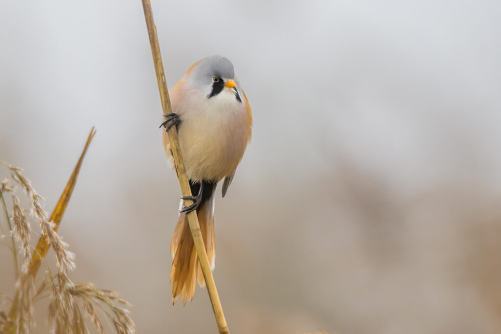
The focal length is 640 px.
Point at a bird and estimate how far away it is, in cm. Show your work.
Location: (204, 157)
Edge pixels: (184, 303), (216, 55)
Apparent span = √((216 - 184)² + (303 - 55)²) = 250 px
Real span ≈ 14.0 cm
Depth = focal length × real span / apparent span = 640 × 14.0 / 250 = 35.8 cm
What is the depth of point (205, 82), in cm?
34.9
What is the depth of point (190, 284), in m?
0.371
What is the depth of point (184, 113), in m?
0.359
